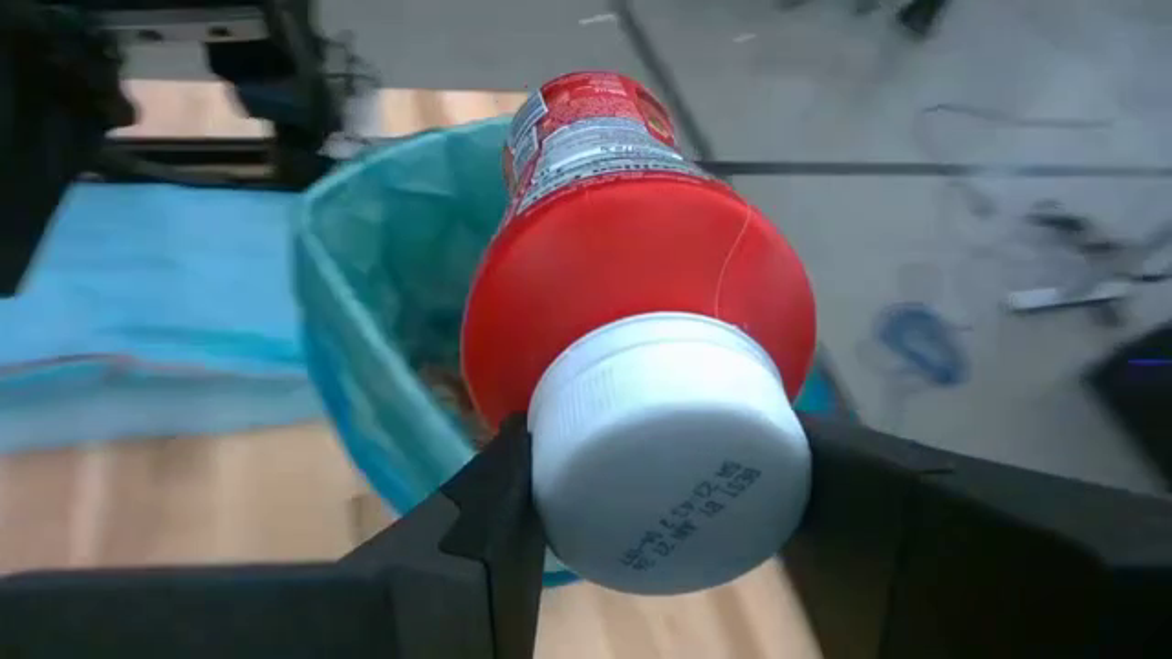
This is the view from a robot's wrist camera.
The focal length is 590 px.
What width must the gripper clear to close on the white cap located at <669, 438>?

3.7 cm.

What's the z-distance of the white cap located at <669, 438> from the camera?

7.6 cm.

